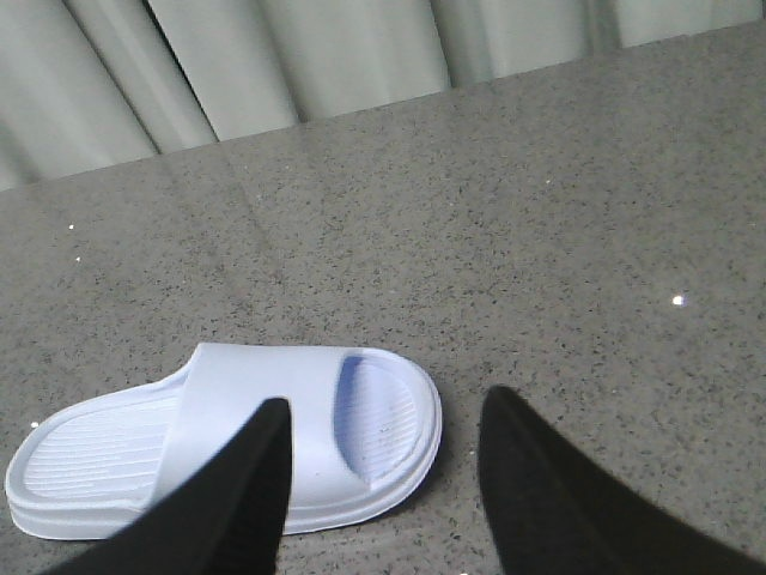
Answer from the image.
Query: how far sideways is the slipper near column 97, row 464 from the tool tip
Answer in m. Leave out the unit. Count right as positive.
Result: -0.152
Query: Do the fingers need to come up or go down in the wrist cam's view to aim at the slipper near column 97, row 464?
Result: down
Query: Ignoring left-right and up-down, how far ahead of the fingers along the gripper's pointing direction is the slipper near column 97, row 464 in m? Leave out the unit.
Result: 0.162
